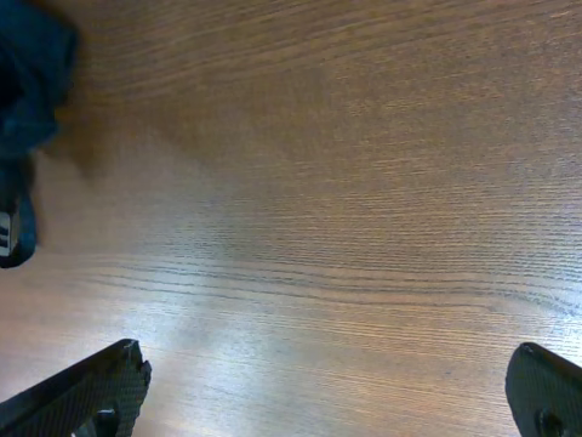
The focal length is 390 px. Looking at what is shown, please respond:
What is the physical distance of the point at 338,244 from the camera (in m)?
0.285

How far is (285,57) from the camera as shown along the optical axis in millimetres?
259

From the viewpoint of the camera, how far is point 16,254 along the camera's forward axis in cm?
45.0

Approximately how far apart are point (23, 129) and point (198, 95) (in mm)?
189

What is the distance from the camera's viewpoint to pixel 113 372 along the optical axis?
0.279 feet

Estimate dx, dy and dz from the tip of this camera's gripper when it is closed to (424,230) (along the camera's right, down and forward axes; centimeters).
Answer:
(8.0, -2.7, 15.8)

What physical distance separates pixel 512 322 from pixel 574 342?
1.48 inches

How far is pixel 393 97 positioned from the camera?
236mm

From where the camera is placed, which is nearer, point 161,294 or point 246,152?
point 246,152

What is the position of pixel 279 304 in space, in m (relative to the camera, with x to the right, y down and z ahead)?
(-0.009, 0.071, 0.328)

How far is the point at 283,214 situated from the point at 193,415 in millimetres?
272

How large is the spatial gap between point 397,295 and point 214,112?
189 mm

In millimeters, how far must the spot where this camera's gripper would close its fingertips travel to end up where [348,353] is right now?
234

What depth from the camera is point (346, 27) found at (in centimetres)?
23.6

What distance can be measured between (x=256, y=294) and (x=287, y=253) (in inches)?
2.09

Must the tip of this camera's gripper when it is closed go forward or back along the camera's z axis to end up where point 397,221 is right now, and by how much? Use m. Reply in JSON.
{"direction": "forward", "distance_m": 0.165}

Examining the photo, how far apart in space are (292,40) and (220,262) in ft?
0.612

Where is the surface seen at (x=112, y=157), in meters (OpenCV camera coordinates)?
(-0.156, -0.054, 0.359)

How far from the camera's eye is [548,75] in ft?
0.643

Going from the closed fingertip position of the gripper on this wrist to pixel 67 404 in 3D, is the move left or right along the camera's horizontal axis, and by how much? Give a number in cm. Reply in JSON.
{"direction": "left", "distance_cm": 4.7}

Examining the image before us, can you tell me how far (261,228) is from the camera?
31.2 cm

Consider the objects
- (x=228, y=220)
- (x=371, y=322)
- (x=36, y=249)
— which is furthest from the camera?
(x=36, y=249)

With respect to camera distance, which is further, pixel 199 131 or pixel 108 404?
pixel 199 131

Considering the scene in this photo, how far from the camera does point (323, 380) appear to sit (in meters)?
0.334

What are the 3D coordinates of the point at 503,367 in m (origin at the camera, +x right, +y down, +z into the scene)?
(0.147, 0.103, 0.258)

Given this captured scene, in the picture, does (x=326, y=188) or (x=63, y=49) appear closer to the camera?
(x=326, y=188)

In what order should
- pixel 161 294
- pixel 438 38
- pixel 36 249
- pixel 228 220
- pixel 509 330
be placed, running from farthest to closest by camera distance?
pixel 36 249
pixel 161 294
pixel 228 220
pixel 509 330
pixel 438 38
